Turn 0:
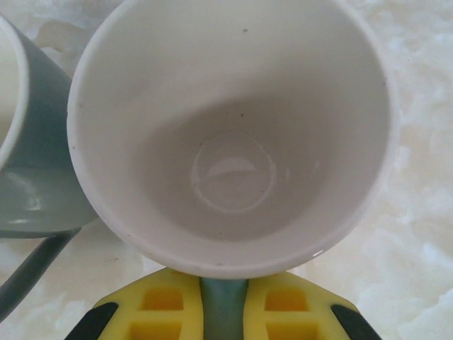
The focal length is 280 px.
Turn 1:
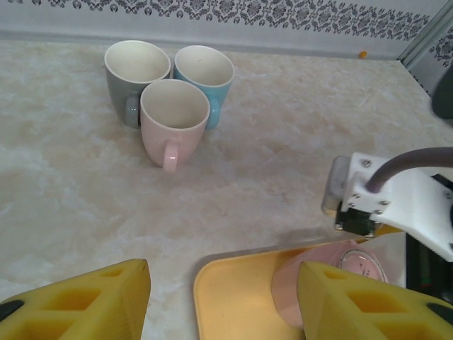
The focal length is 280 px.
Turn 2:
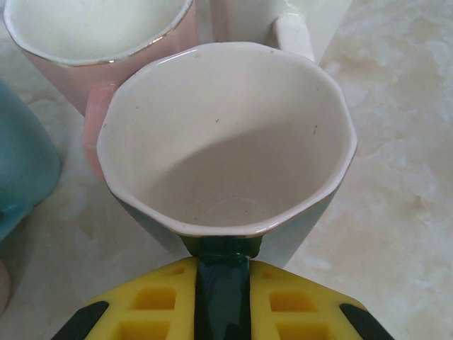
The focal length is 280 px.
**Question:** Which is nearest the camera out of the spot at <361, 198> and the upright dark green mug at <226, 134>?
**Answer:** upright dark green mug at <226, 134>

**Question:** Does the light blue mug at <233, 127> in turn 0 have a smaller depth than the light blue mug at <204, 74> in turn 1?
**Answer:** Yes.

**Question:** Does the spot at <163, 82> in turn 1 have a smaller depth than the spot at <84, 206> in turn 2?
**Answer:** No.

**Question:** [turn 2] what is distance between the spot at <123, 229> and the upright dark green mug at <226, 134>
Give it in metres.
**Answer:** 0.107

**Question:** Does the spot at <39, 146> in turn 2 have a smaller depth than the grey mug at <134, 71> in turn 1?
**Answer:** Yes.

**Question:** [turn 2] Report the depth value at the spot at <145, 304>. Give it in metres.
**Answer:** 0.071

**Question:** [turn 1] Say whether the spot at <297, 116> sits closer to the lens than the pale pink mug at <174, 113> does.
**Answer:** No.

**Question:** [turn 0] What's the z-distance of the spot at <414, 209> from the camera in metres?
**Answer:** 0.157

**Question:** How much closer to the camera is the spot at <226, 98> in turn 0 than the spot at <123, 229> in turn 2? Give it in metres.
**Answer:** 0.070

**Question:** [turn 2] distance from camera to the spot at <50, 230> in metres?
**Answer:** 0.193

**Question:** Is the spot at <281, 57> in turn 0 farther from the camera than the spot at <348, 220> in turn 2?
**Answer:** No.

